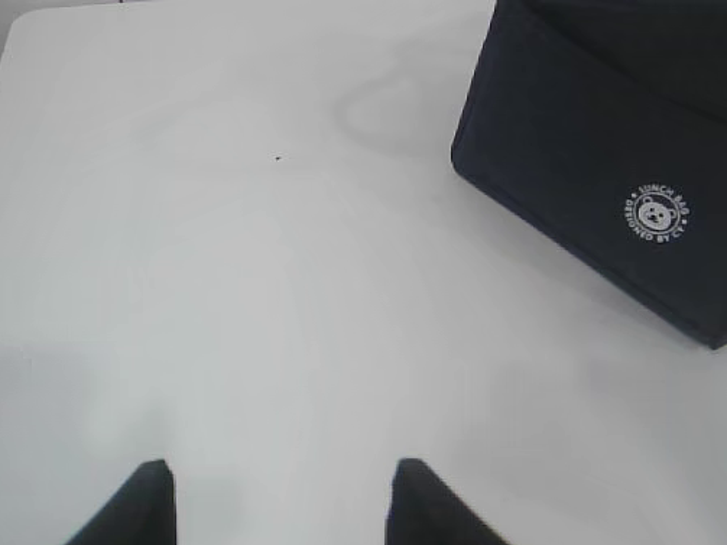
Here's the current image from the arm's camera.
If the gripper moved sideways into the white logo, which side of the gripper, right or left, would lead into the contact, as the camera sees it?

Right

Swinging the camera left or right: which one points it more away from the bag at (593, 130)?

Left

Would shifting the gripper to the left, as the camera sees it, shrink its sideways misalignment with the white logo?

No

